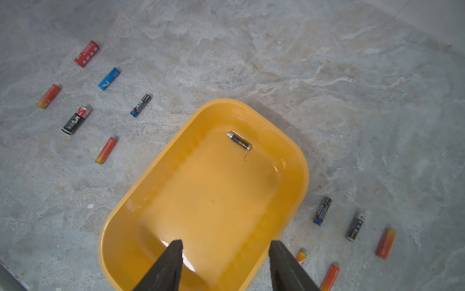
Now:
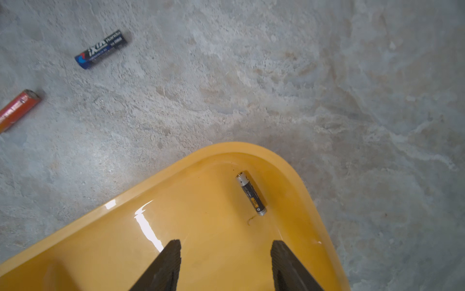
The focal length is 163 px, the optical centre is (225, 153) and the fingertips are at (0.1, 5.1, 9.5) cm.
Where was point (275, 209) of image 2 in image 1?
[257, 142]
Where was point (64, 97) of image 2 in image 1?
[127, 135]
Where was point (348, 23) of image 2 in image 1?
[251, 44]
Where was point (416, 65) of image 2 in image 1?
[297, 44]
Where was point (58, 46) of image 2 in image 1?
[120, 113]
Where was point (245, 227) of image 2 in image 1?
[243, 162]
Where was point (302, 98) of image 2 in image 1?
[245, 84]
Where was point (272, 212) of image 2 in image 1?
[256, 146]
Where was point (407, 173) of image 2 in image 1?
[325, 94]
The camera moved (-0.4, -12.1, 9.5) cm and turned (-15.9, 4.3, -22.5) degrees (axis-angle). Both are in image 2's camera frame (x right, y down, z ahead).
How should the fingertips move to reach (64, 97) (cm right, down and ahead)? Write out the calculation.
Same point in image 1: (127, 135)
Lens distortion: small
Without the rotation = (127, 135) rotated by (15.9, -4.3, 22.5) degrees = (124, 39)
Parallax in x = 124 - 64 = 60 px
Pixels from centre = 124 - 225 = -101 px
Depth = (focal length · move right - pixels from centre · move ahead) / parallax = (163 · (-0.4) - (-101) · 9.5) / 60 = (-65.2 - (-959.5)) / 60 = 894.3 / 60 = 14.9 cm
Right of the camera ≈ -14.8 cm
Down from the camera ≈ -4.8 cm
Offset = (right, down, depth) - fingertips = (-14.8, -4.8, 14.9) - (0.1, 5.1, 9.5) = (-14.9, -9.9, 5.4) cm
Between the fingers? no
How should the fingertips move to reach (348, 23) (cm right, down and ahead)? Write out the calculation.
Same point in image 1: (251, 44)
Lens distortion: small, but non-square pixels can throw off triangulation
Depth ≈ 16.0 cm
Right of the camera ≈ 12.1 cm
Down from the camera ≈ -11.9 cm
Offset = (right, down, depth) - fingertips = (12.1, -11.9, 16.0) - (0.1, 5.1, 9.5) = (12.0, -17.0, 6.5) cm
Between the fingers? no
